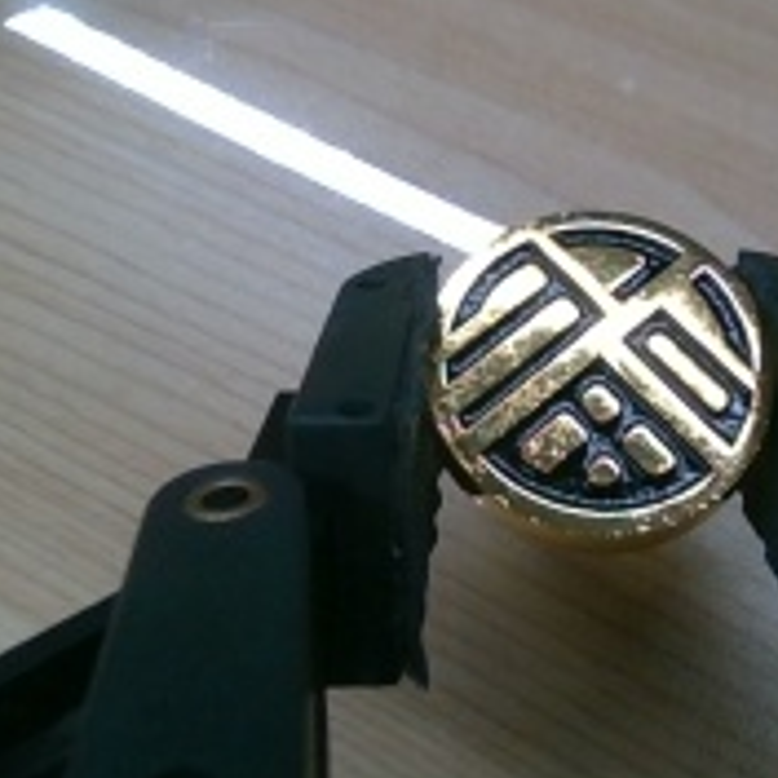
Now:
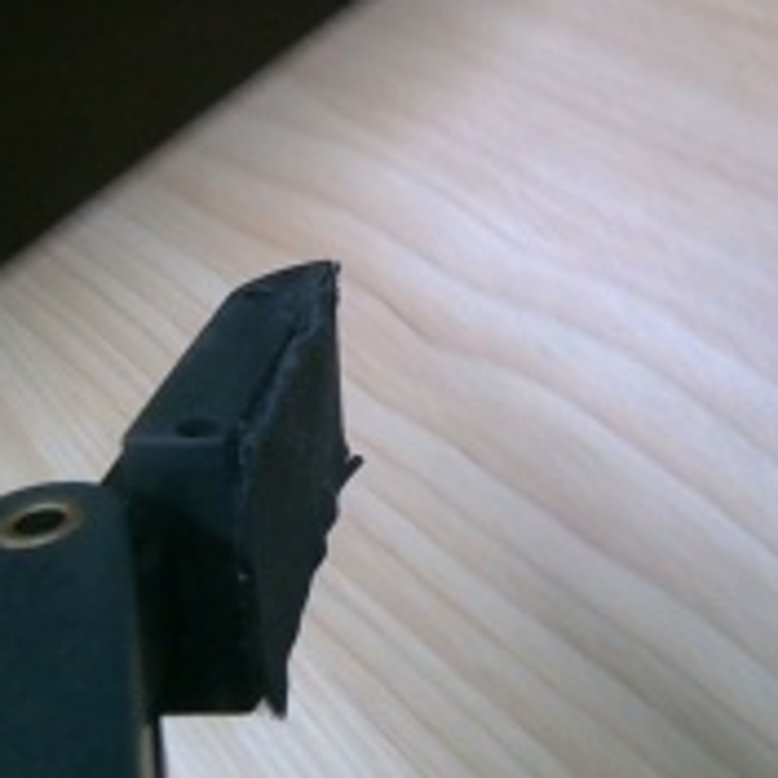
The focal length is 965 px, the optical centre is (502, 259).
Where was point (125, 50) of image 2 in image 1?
out of view
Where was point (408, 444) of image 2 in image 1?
out of view
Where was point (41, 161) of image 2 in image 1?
out of view
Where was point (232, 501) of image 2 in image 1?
on the gripper
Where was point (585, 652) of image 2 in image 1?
out of view
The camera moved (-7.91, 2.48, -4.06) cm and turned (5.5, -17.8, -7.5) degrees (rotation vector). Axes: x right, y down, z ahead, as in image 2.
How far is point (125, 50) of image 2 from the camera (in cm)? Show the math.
Match in image 1: out of view, so can't triangulate
Depth by eye ≈ 21.6 cm
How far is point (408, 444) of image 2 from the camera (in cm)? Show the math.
Match in image 1: out of view, so can't triangulate
Depth by eye ≈ 17.7 cm
